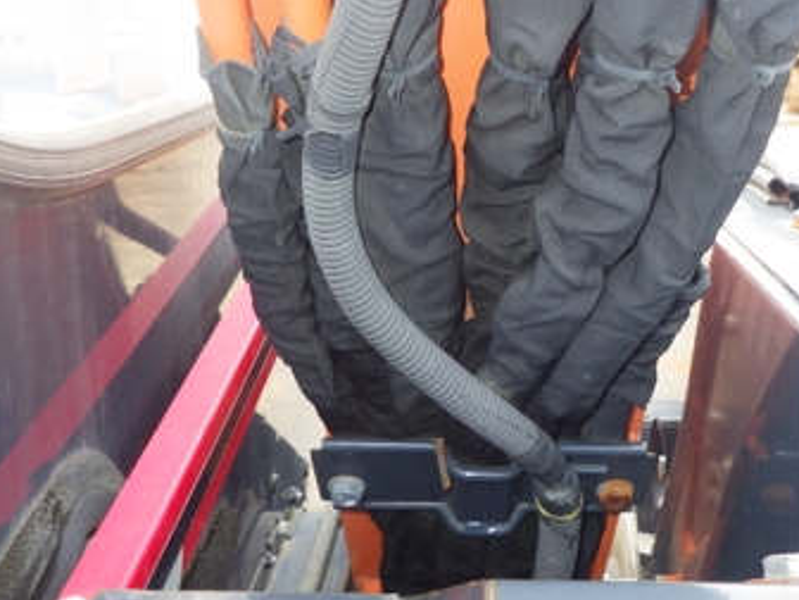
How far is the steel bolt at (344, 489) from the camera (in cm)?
91.6
